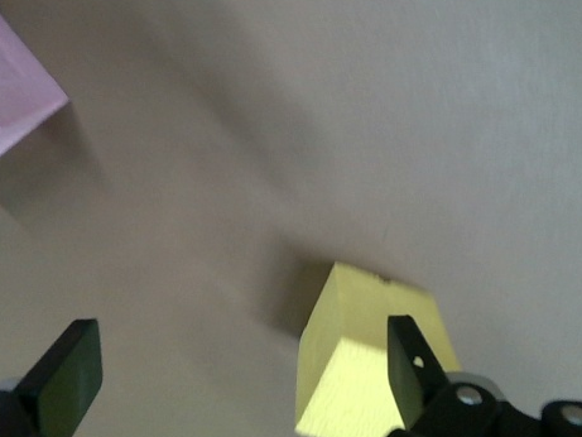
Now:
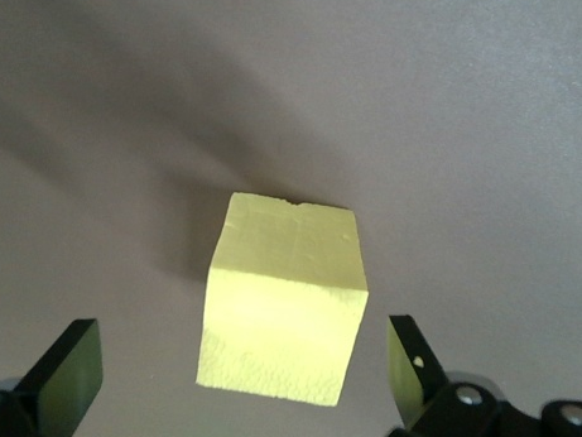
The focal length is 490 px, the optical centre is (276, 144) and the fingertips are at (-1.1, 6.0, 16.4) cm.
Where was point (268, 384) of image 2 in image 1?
out of view
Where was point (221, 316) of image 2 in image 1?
[335, 378]
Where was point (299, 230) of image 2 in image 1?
[395, 308]
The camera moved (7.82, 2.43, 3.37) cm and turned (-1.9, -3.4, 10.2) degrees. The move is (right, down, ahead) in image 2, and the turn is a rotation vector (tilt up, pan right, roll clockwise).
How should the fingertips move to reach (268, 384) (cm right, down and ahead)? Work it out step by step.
In image 1: out of view, so can't triangulate
Depth by eye ≈ 19.7 cm
Right of the camera = (x - centre x) × depth / focal length = (268 - 276) × 19.7 / 490 = -0.3 cm
Down from the camera = (y - centre y) × depth / focal length = (384 - 144) × 19.7 / 490 = 9.6 cm
Offset = (right, down, depth) - fingertips = (-0.3, 9.6, 19.7) - (-1.1, 6.0, 16.4) = (0.8, 3.6, 3.3) cm
Between the fingers? no
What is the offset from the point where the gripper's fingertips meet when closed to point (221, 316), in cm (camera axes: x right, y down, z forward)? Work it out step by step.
In image 1: (335, 378)
Lens distortion: small
Without the rotation = (335, 378) rotated by (1.9, 3.4, -10.2) degrees = (403, 344)
Shift in x = 403 - 221 = 182 px
Pixels from centre = 403 - 276 = 127 px
Depth = (focal length × move right - pixels from centre × move ahead) / shift = (490 × 7.82 - 127 × 3.37) / 182 = (3831.8 - 427.99) / 182 = 3403.81 / 182 = 18.7 cm
Right of the camera = (x - centre x) × depth / focal length = (221 - 276) × 18.7 / 490 = -2.1 cm
Down from the camera = (y - centre y) × depth / focal length = (316 - 144) × 18.7 / 490 = 6.6 cm
Offset = (right, down, depth) - fingertips = (-2.1, 6.6, 18.7) - (-1.1, 6.0, 16.4) = (-1.0, 0.6, 2.3) cm
Between the fingers? no
